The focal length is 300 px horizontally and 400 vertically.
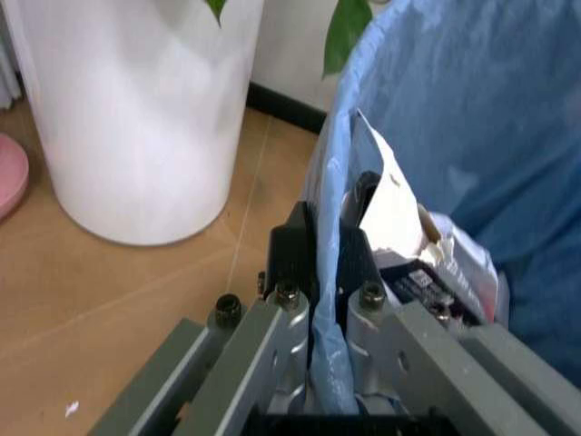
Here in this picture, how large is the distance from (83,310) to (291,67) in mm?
677

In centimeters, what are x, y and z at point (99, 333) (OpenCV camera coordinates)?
(-27.4, 12.3, 41.7)

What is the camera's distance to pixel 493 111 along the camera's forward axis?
18.2cm

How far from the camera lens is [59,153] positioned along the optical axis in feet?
1.441

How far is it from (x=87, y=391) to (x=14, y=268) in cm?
19.6

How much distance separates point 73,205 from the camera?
48.0cm

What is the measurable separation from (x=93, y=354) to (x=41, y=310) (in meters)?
0.092

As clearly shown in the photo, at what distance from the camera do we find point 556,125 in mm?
173

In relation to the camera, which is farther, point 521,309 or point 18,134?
point 18,134

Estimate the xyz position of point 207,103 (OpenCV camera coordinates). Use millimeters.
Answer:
(-119, -127, 423)

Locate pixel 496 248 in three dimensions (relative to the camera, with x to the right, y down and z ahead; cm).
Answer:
(15.3, 1.6, 21.4)

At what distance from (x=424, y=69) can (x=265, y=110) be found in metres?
0.778

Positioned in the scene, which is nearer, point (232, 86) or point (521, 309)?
point (521, 309)

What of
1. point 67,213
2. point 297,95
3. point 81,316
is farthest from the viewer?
point 297,95

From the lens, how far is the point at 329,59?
0.336 metres

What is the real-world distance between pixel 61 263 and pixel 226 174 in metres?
0.289

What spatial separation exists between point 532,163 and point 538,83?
0.040 m

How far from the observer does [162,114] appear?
1.301 ft

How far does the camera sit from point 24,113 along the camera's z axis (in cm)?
61.1

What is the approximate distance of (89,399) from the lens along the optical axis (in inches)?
14.61

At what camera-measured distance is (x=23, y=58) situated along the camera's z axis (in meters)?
0.391

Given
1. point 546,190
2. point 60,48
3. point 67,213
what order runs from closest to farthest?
point 546,190
point 60,48
point 67,213

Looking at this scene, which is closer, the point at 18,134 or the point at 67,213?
the point at 67,213
